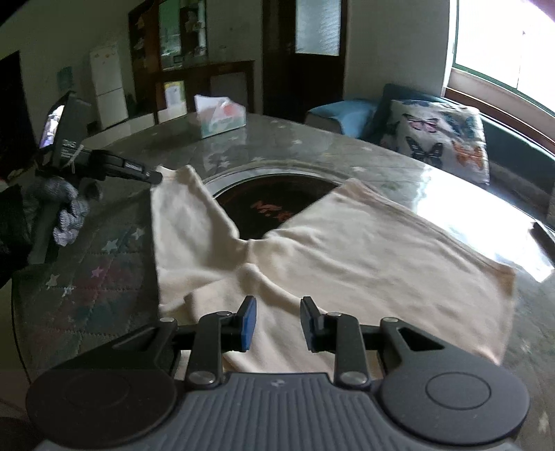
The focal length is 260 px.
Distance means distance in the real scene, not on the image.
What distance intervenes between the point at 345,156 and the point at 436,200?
191 millimetres

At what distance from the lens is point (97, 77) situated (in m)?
2.555

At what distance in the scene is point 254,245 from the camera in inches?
10.11

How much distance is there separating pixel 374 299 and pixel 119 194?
1.333ft

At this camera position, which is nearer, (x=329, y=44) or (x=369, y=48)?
(x=369, y=48)

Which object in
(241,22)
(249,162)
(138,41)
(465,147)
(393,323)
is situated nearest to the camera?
(393,323)

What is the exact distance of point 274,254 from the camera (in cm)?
26.1

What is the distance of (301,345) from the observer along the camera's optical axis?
0.186 metres

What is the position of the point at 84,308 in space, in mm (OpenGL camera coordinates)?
(-202, -72, -207)

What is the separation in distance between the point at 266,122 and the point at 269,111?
6.629 feet

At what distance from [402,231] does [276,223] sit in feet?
0.525

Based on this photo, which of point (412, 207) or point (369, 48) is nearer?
point (412, 207)

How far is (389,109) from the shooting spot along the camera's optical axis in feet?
4.680

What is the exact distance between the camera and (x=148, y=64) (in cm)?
313.9

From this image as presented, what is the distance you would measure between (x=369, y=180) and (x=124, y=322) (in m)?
0.393

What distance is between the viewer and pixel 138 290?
230 millimetres

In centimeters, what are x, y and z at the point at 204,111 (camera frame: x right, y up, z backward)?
(-16.3, 28.7, -51.0)

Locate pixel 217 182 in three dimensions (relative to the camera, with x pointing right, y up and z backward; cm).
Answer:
(-9.4, 9.1, -39.2)

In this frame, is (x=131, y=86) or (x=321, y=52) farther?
(x=131, y=86)

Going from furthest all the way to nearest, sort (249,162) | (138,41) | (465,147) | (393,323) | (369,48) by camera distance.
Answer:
1. (138,41)
2. (369,48)
3. (465,147)
4. (249,162)
5. (393,323)

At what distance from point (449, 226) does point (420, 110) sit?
4.307 feet

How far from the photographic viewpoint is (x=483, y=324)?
185mm

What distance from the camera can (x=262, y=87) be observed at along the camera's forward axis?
218.6cm
